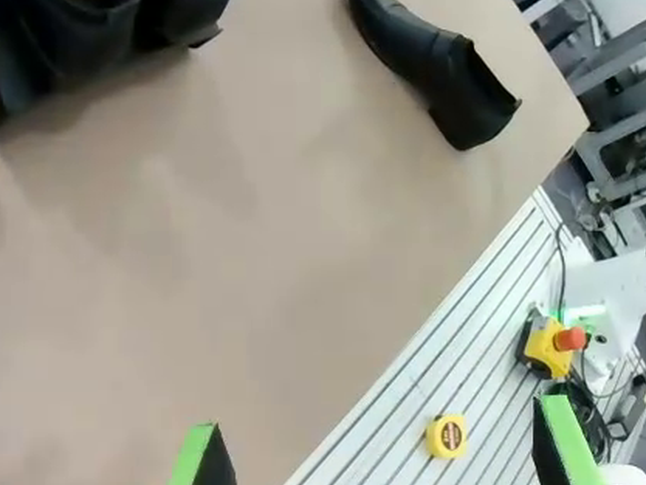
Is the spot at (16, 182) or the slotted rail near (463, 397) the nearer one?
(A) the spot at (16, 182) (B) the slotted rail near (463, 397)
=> A
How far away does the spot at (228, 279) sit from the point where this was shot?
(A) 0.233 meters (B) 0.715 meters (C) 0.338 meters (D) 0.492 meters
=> D
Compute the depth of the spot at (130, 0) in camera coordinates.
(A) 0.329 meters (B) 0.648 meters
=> A
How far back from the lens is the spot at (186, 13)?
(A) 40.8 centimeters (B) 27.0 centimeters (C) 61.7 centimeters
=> A
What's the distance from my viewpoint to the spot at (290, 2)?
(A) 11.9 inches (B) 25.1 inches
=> B
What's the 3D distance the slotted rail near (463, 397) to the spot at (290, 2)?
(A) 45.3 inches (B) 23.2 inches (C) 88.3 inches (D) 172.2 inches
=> B
